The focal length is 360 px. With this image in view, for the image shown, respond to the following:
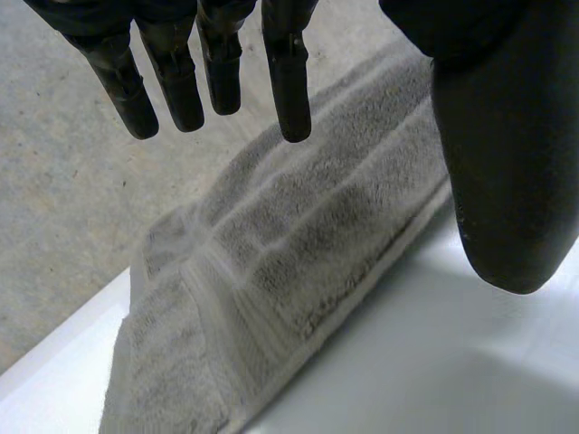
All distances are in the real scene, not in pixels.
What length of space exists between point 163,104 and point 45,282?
31.3 cm

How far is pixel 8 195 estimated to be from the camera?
475 mm

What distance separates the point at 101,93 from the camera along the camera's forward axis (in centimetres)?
51.5

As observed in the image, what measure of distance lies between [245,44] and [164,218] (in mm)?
324

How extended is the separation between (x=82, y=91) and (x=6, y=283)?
0.287m

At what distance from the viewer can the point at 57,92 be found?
0.490 meters

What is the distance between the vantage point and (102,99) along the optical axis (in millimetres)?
515

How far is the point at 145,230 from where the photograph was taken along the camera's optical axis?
55.3cm

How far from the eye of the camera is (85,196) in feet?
1.689

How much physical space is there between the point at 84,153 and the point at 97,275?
0.594 ft

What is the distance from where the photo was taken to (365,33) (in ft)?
2.319

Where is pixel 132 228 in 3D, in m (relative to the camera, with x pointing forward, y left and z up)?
(0.546, 0.243, -0.013)

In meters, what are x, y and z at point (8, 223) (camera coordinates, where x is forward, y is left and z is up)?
(0.477, 0.382, -0.005)

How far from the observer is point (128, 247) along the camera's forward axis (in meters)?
0.545

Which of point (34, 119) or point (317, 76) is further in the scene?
point (317, 76)

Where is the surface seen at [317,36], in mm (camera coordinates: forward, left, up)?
(661, -50, 344)

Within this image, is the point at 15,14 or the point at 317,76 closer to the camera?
the point at 15,14

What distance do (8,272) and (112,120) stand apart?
0.255m

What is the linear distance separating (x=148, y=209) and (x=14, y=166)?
0.591 feet

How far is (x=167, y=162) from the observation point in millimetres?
561

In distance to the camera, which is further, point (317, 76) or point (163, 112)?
point (317, 76)
